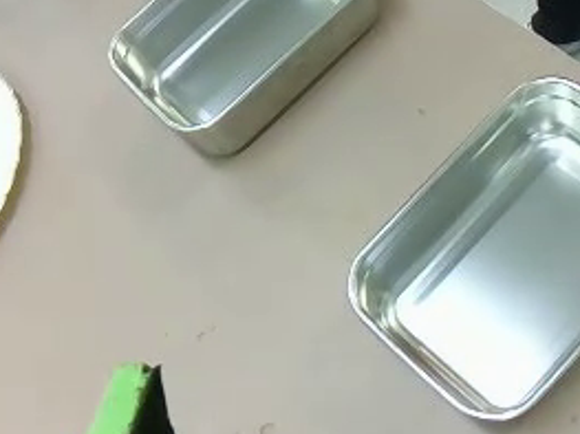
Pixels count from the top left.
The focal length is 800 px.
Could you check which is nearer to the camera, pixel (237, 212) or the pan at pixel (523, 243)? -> pan at pixel (523, 243)
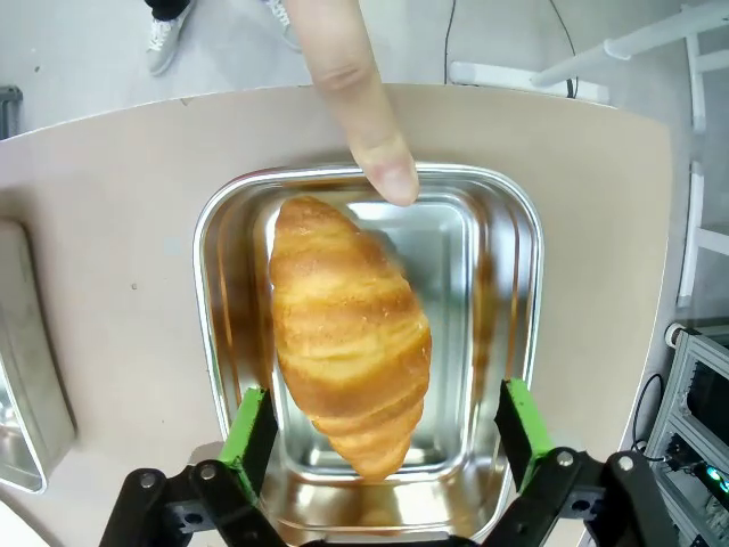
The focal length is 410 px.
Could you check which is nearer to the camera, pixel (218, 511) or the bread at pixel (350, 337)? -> pixel (218, 511)
